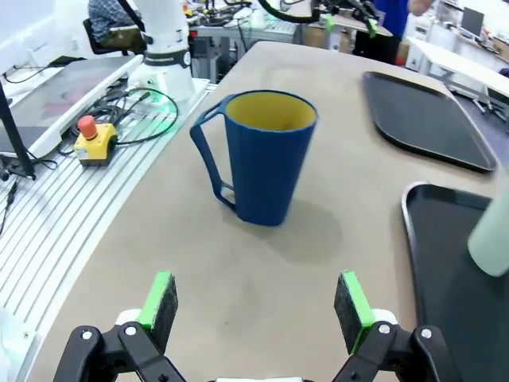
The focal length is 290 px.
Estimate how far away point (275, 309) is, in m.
0.229
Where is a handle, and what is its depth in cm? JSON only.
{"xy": [218, 109], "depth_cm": 23.5}
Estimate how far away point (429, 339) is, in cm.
7.8
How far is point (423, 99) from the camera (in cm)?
58.3
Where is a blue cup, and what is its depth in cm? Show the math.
Pixel: (262, 119)
Edge pixels: (190, 132), (300, 168)
Apparent size = √((300 − 190)² + (168 − 132)²) = 116 px
Real size ≈ 10.4 cm
Distance from the camera = focal length × real size ÷ apparent size = 290 × 10.4 ÷ 116 = 26.0 cm
